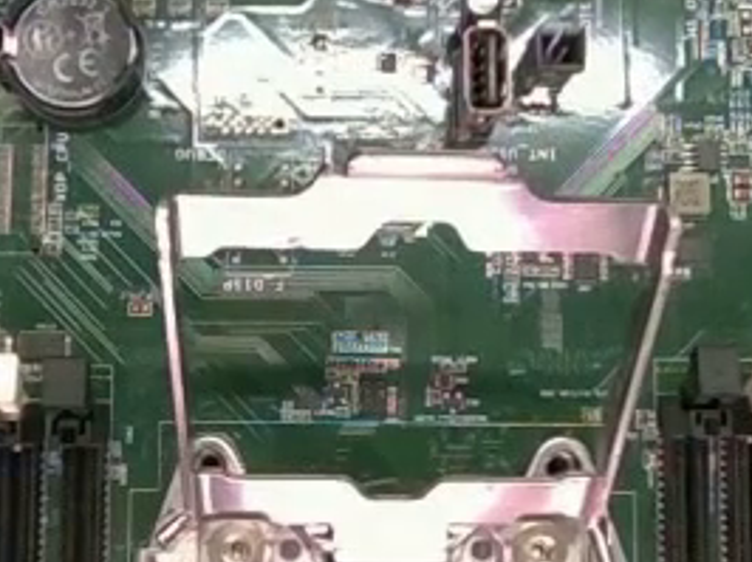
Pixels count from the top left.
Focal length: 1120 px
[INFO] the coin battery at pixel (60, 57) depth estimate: 0.178 meters
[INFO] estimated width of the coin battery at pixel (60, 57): 0.023 meters
